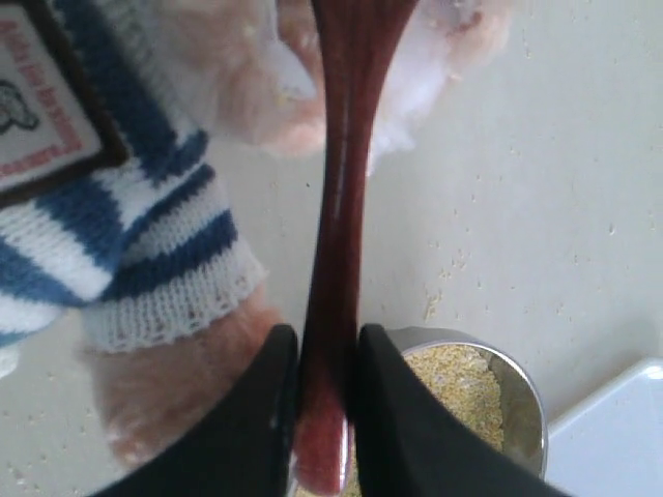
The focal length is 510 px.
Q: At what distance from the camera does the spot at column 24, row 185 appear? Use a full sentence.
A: Looking through the camera, the spot at column 24, row 185 is about 87 millimetres away.
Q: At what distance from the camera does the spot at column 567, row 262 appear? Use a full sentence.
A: Looking through the camera, the spot at column 567, row 262 is about 329 millimetres away.
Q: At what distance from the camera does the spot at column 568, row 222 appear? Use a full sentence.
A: Looking through the camera, the spot at column 568, row 222 is about 324 millimetres away.
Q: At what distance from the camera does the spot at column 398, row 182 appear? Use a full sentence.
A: Looking through the camera, the spot at column 398, row 182 is about 269 millimetres away.
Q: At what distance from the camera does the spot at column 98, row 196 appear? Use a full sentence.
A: Looking through the camera, the spot at column 98, row 196 is about 95 millimetres away.
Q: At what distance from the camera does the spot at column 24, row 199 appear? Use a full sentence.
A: Looking through the camera, the spot at column 24, row 199 is about 88 millimetres away.
